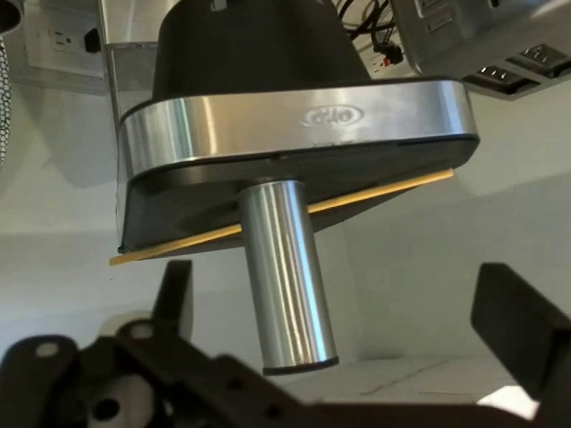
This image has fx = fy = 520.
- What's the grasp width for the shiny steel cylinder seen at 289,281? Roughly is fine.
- 3 centimetres.
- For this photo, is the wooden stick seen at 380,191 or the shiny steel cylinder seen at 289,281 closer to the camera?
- The shiny steel cylinder.
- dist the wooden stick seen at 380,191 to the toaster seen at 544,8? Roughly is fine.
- 30 centimetres.
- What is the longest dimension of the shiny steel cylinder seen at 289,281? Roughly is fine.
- 8 centimetres.
